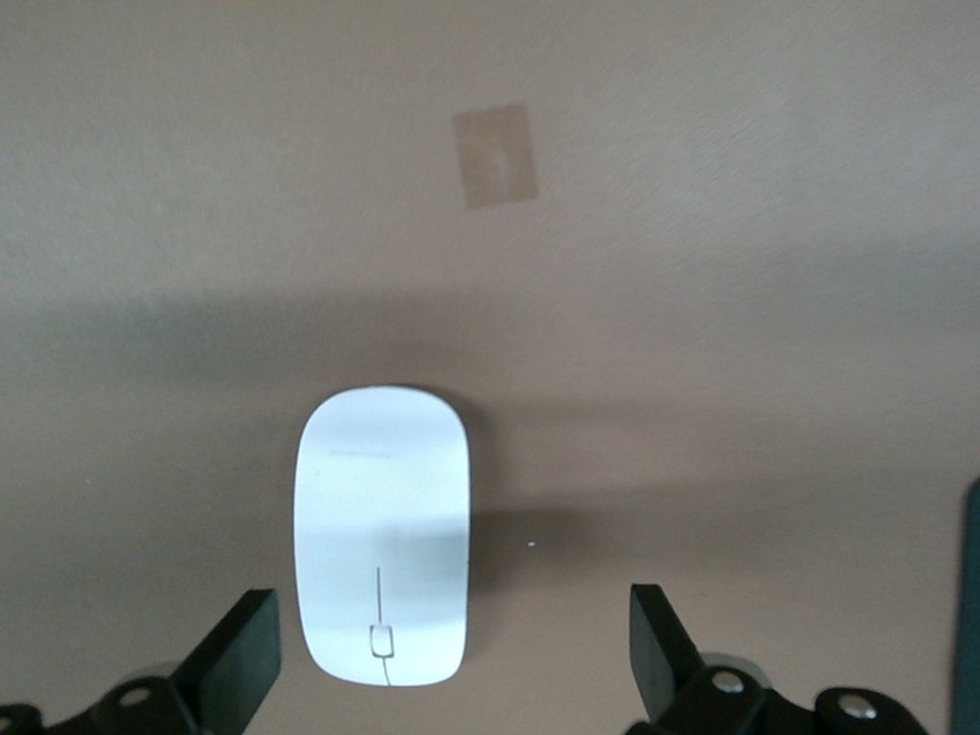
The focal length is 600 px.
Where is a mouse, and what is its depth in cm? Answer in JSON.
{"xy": [383, 458], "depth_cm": 19.7}
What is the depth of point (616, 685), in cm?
22.5
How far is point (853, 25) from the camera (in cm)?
18.0
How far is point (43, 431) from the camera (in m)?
0.210
